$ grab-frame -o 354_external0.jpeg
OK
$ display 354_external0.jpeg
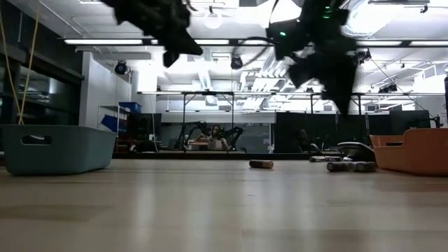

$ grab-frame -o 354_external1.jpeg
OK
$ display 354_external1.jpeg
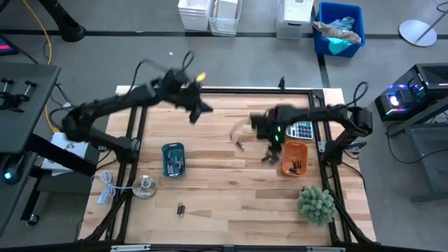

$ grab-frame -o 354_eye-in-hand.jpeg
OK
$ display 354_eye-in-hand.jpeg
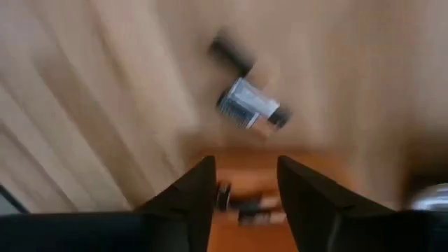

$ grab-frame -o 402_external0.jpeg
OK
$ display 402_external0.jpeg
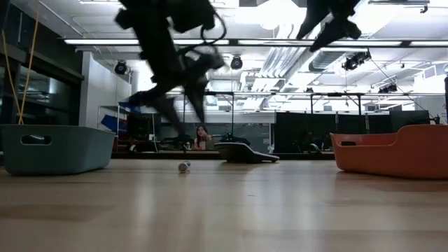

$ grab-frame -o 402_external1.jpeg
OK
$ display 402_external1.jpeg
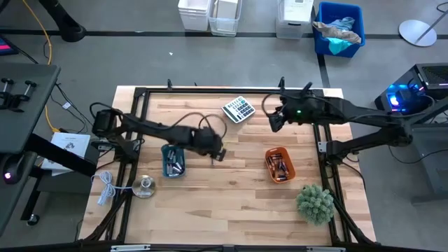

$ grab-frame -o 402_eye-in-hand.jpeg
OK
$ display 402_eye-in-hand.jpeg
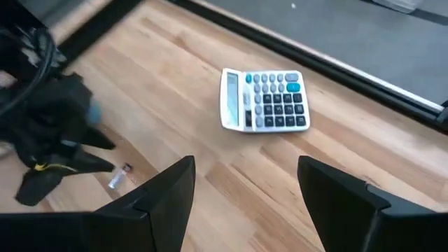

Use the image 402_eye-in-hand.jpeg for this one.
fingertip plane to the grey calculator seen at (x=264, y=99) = 28.3 centimeters
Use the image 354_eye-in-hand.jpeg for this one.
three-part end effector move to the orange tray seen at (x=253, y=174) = 1.1 centimeters to the right, 5.2 centimeters down, 7.4 centimeters forward
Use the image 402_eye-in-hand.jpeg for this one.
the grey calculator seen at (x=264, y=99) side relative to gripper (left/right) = right
